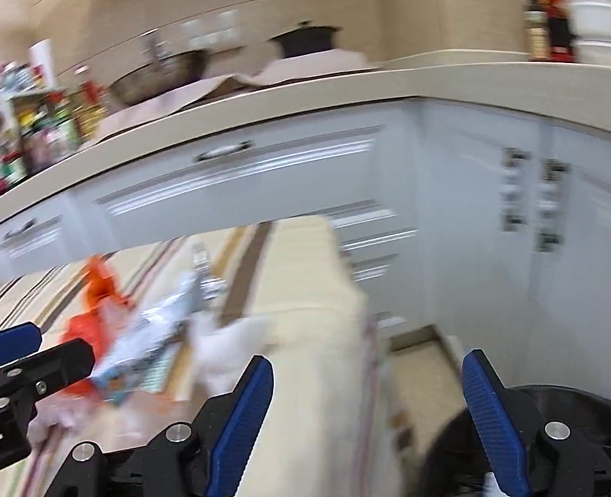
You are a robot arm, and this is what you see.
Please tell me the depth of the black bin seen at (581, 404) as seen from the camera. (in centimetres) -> 28.6
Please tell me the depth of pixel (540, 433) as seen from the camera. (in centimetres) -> 6.0
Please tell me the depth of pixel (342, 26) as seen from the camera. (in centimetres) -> 108.7
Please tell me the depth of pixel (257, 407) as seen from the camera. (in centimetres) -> 10.0
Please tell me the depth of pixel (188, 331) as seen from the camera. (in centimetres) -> 28.8
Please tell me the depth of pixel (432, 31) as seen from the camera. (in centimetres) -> 73.4
